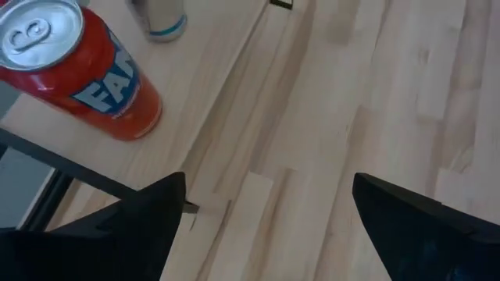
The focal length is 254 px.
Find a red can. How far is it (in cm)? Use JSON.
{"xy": [79, 71], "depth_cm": 14.5}
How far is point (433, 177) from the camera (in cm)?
38.0
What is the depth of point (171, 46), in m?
0.277
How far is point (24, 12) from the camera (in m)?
0.142
